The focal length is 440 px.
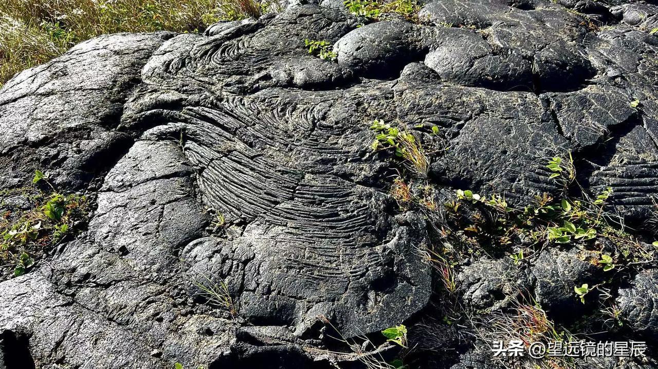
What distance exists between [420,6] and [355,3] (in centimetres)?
70

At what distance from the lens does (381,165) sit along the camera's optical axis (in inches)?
136

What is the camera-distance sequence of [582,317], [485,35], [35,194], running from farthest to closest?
[485,35], [35,194], [582,317]

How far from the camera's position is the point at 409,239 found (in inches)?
121

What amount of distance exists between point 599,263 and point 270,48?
133 inches

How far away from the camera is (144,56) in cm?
454

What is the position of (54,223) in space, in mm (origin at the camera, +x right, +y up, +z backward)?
(-2067, -294, -3342)

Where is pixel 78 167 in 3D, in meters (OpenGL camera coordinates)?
(-2.04, 0.14, -3.60)

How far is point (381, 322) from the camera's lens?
2.77 meters

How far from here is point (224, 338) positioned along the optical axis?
8.89 feet

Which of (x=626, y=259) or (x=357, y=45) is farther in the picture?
(x=357, y=45)

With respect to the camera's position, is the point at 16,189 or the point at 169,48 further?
the point at 169,48

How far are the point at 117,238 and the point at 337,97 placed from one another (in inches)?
82.3

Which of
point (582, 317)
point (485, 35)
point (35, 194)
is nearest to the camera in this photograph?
point (582, 317)

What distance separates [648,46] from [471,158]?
7.73 ft

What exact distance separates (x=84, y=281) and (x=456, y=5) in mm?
4291

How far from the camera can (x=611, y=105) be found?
11.9 feet

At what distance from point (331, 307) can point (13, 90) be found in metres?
3.84

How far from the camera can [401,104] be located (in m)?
3.79

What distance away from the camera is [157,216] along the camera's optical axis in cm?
322

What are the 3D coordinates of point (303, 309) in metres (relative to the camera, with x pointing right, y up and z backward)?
(-0.16, -0.79, -2.81)

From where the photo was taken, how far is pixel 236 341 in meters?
2.64

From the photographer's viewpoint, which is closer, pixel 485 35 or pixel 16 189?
pixel 16 189
